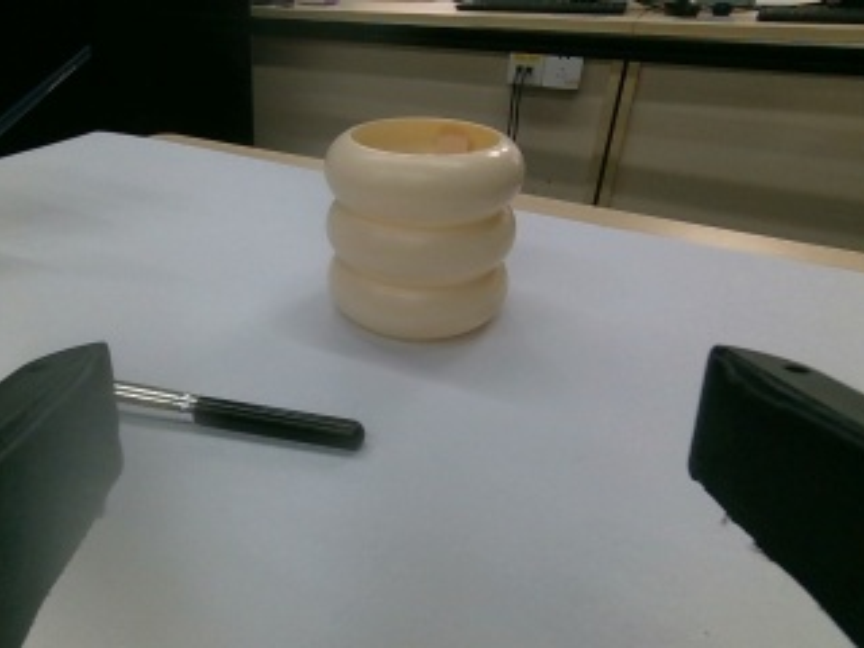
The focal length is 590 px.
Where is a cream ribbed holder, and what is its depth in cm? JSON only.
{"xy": [425, 174], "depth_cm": 26.6}
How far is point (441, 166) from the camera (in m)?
0.267
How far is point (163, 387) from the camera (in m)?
0.284
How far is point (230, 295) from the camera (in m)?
0.360
